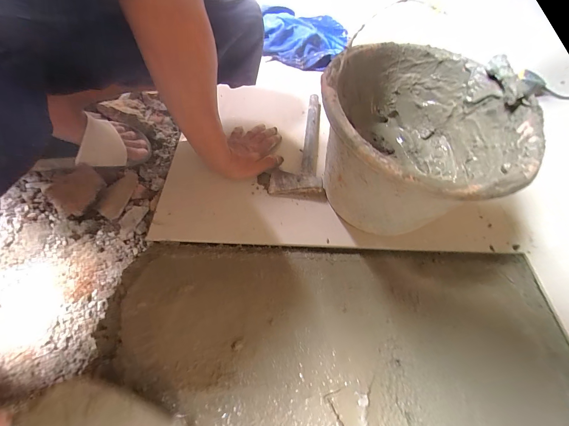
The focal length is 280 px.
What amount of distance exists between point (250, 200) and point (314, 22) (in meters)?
0.686

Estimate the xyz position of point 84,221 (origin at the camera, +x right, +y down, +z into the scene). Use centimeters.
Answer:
(-33.8, 1.5, 46.8)

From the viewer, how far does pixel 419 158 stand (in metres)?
0.466

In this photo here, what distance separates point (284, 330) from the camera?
367 mm

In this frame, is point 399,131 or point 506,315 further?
point 399,131

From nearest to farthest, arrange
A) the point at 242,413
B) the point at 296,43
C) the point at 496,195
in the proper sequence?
the point at 496,195 → the point at 242,413 → the point at 296,43

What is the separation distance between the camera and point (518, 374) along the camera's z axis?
34.1 cm

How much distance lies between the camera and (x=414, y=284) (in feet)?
1.354

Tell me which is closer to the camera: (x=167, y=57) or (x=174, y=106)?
(x=167, y=57)

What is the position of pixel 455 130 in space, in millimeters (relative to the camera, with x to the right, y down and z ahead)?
(274, -133, 443)

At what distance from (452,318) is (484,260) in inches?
4.69

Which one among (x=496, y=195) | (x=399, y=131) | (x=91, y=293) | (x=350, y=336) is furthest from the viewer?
(x=399, y=131)

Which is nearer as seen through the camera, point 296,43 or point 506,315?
point 506,315

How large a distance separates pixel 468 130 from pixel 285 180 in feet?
0.972

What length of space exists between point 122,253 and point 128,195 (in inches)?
4.13

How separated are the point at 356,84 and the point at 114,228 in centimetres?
46.9

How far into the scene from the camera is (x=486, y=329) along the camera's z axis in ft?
1.249

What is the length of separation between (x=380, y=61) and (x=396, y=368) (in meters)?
0.442

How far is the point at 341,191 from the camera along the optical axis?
0.409 m

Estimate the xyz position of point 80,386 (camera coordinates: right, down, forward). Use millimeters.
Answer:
(-206, 175, 279)

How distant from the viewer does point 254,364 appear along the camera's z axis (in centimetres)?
34.1

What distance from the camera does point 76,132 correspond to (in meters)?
0.473

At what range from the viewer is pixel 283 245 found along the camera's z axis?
0.440 meters
